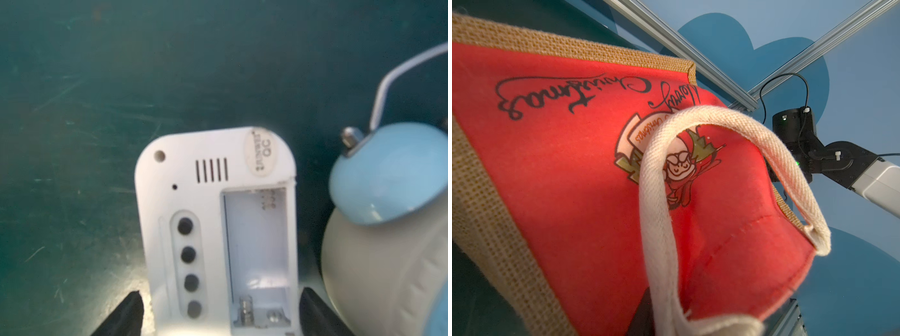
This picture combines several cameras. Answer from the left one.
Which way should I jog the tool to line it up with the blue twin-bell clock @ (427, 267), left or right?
Right.

